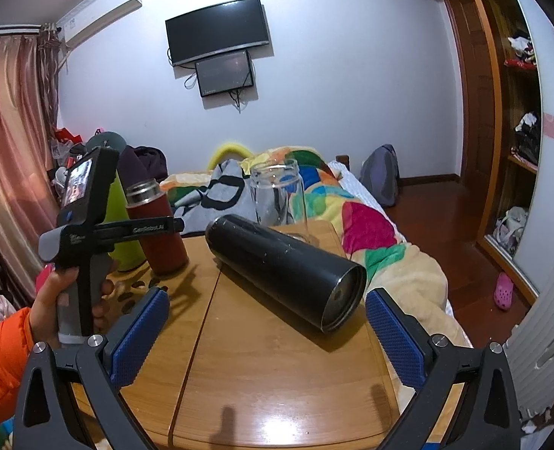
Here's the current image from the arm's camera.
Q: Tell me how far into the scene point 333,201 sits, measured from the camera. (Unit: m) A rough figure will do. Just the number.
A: 0.59
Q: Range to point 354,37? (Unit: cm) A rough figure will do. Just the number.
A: 130
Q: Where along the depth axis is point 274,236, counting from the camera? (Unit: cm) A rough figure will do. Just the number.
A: 23
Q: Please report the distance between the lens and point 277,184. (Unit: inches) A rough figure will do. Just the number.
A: 11
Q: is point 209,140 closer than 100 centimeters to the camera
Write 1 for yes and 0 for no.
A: 0
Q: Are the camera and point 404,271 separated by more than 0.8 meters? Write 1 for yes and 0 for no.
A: 0
